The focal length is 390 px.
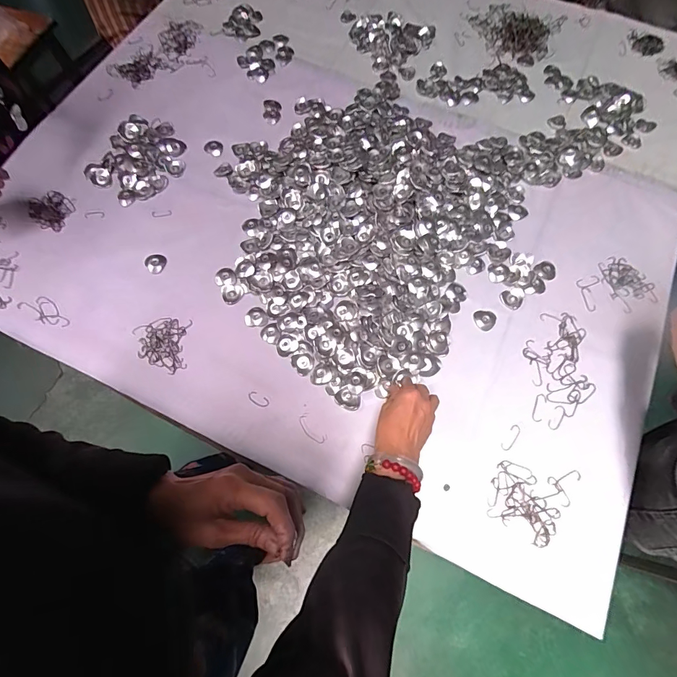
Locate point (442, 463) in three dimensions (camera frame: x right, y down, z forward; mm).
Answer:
(149, 180, 560)

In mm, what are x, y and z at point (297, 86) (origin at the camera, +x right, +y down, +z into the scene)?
(-83, -515, 793)

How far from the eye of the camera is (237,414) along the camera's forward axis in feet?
1.917

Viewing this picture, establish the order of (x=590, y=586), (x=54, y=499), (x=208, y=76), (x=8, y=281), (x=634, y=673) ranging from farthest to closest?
(x=634, y=673) → (x=208, y=76) → (x=8, y=281) → (x=590, y=586) → (x=54, y=499)

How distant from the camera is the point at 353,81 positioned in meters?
0.799

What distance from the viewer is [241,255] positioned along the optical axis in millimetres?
669

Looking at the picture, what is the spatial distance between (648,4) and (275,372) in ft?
4.333

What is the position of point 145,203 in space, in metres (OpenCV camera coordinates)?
(-0.350, -0.244, 0.704)

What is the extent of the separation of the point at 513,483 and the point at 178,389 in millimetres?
513

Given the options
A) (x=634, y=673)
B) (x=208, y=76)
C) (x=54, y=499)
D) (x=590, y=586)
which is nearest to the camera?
(x=54, y=499)

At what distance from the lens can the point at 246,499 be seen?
299 millimetres

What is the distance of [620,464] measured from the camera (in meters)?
0.562

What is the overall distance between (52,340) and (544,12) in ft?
4.160

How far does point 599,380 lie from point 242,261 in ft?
1.994

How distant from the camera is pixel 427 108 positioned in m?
0.815

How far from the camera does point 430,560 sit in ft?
3.832

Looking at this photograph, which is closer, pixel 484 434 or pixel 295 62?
pixel 484 434

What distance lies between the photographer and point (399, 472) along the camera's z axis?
1.363ft

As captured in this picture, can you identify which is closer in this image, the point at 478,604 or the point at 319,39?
the point at 319,39

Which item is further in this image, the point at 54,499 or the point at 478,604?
the point at 478,604

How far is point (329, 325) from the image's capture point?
62.6 cm

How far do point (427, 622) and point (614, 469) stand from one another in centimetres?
87.5

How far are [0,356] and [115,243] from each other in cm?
95.8
